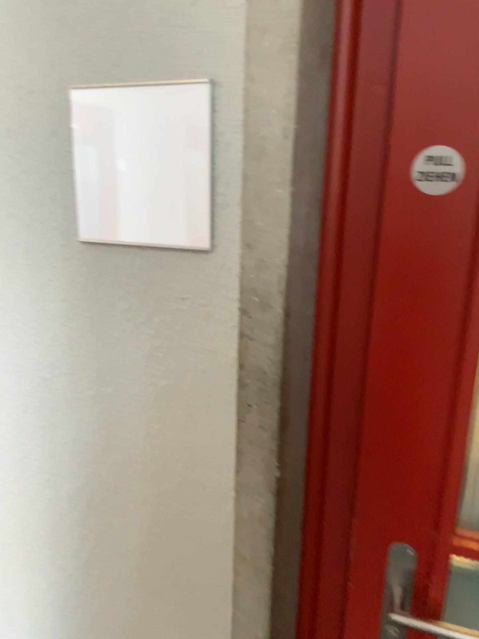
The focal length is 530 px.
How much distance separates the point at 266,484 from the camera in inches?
29.0

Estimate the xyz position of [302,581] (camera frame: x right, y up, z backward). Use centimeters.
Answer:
(10, -44, -86)

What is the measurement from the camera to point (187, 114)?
2.26 ft

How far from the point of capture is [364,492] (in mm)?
786

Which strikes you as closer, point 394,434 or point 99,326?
point 394,434

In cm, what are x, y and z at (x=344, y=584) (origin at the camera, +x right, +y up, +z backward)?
(17, -44, -86)

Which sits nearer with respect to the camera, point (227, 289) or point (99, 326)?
point (227, 289)

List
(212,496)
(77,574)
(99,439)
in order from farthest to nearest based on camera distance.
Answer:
(77,574), (99,439), (212,496)

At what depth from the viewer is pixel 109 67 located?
0.71 m

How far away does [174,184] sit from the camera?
72 centimetres

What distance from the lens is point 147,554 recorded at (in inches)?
34.9

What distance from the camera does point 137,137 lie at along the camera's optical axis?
2.37ft

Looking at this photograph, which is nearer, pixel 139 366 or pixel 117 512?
pixel 139 366

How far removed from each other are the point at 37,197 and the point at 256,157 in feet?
1.20

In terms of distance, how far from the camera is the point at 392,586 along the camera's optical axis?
0.79m

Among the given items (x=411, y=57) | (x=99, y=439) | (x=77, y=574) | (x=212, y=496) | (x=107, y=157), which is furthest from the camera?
(x=77, y=574)

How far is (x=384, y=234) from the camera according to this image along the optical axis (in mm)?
688

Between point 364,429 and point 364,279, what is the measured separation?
222 millimetres

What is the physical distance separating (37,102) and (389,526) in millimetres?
805

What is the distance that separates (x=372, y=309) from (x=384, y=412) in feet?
0.48

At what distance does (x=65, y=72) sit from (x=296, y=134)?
35 centimetres

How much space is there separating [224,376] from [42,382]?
34 cm

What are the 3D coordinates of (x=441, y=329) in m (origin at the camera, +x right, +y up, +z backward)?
(0.26, -0.02, -0.69)
